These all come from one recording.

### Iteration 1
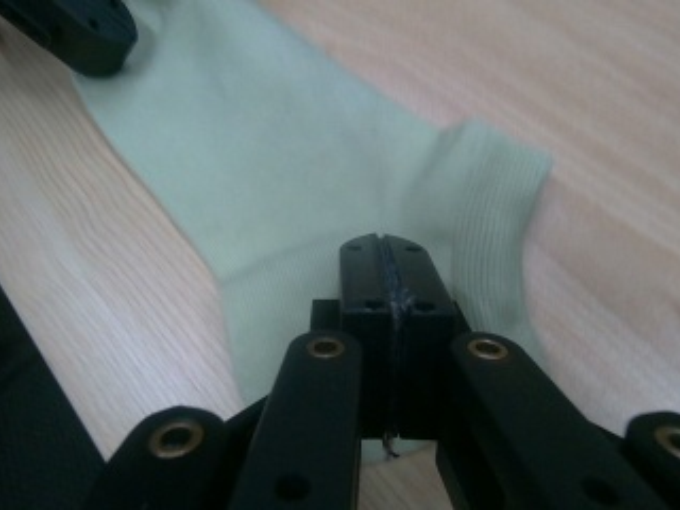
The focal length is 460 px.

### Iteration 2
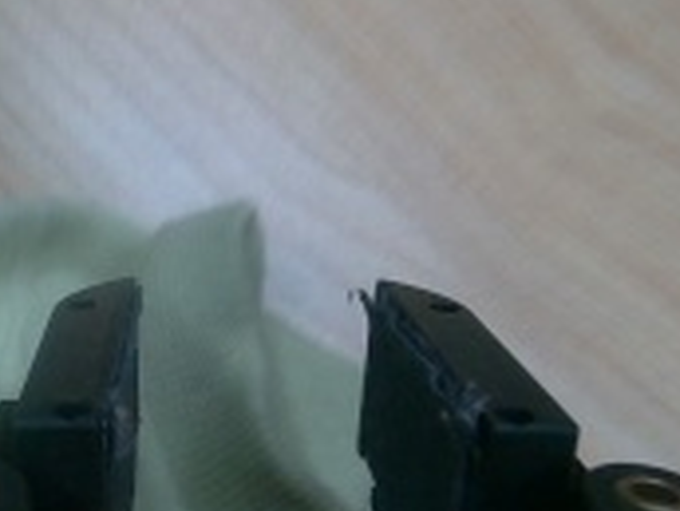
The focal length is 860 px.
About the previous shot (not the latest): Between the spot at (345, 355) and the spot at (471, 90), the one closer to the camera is the spot at (345, 355).
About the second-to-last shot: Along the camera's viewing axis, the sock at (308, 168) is 13.2 cm out.
